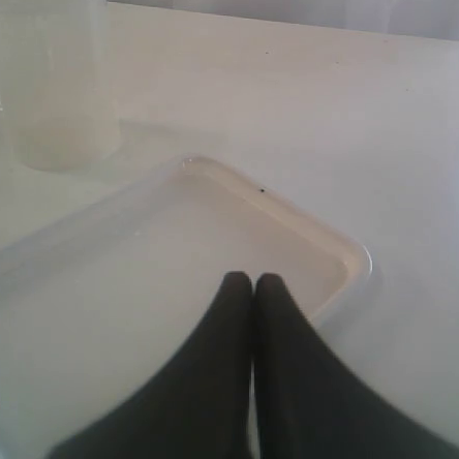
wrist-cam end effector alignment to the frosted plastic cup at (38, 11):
12.1 centimeters left, then 6.6 centimeters up.
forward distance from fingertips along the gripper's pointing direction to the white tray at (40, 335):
12.3 centimeters.
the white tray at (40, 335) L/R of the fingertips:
Left.
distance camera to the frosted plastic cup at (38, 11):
30.0 centimeters.
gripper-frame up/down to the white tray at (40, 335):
9.0 centimeters down.
